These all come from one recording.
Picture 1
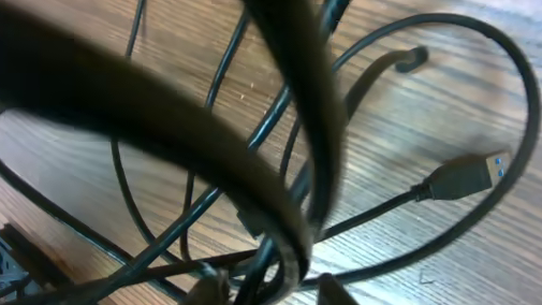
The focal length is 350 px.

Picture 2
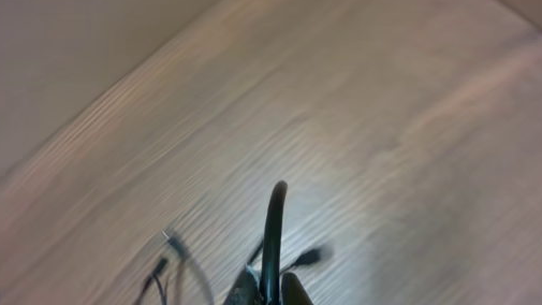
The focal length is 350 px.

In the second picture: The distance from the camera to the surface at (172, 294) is 46.9 centimetres.
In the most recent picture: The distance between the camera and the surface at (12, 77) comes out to 47.5 centimetres.
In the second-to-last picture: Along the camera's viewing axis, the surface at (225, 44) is 23.5 centimetres out.
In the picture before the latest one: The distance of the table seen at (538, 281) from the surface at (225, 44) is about 22.2 centimetres.
